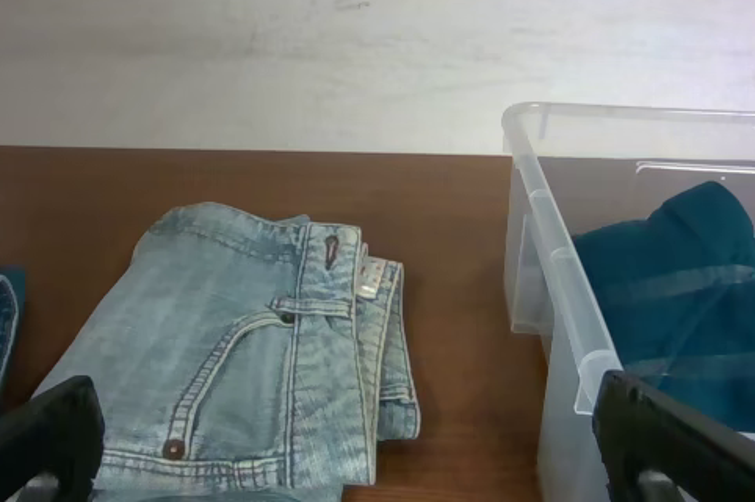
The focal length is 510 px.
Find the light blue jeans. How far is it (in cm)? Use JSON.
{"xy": [234, 347], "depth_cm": 29.7}
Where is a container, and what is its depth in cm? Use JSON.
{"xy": [606, 158], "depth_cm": 35.9}
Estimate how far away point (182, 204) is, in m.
0.524
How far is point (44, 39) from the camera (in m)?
0.593
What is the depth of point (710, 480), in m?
0.066
